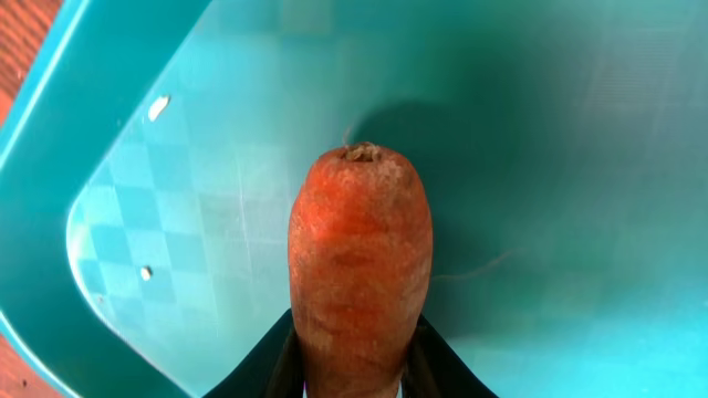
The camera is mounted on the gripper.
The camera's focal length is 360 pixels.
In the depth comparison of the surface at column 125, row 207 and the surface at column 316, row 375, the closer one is the surface at column 316, row 375.
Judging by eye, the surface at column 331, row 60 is 8 cm from the camera.
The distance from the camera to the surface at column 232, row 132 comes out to 9 cm.
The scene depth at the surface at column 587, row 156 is 7 cm.
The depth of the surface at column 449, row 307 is 9 cm.
